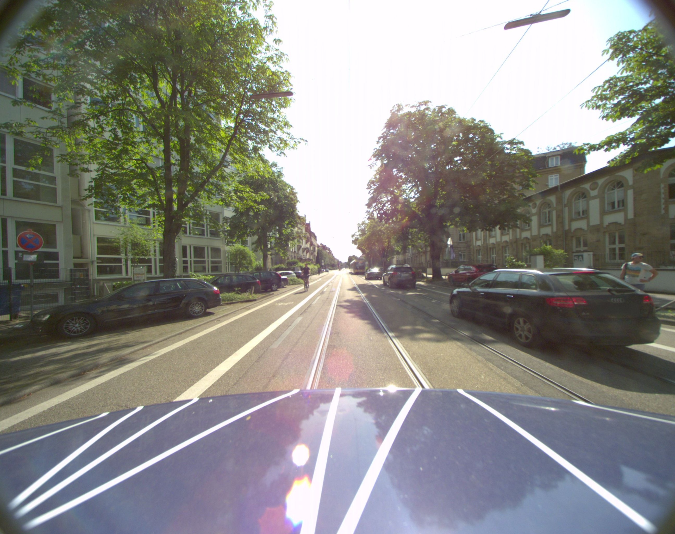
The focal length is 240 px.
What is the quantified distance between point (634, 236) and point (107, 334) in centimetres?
2766

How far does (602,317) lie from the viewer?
10.8 ft

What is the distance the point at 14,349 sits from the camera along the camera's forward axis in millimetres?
6257

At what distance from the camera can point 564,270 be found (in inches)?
801

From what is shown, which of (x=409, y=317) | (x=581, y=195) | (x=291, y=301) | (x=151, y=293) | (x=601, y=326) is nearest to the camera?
(x=601, y=326)

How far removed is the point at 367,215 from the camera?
1142 inches

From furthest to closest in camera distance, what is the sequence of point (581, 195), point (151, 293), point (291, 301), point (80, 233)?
point (581, 195), point (80, 233), point (291, 301), point (151, 293)

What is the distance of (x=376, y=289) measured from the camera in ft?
58.6

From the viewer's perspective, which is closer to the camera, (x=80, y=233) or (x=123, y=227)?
(x=123, y=227)

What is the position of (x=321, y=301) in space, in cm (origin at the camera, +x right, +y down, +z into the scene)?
(-89, 163, 1220)

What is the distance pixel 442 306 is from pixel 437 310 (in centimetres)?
112

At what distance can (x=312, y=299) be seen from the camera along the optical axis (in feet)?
42.6

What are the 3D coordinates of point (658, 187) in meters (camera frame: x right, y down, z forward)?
(19.54, -5.03, 14.47)

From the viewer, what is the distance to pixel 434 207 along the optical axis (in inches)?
881

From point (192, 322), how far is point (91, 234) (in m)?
14.0

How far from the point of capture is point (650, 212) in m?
14.6

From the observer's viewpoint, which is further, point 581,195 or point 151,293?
point 581,195

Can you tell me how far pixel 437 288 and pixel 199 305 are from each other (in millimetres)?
14971

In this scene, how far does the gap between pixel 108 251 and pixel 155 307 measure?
965 inches

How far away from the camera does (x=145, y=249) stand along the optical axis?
614 inches

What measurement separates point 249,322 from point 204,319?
226 cm

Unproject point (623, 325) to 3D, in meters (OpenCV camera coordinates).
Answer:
(3.83, 0.75, 3.19)

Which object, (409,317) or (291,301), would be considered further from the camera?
(291,301)
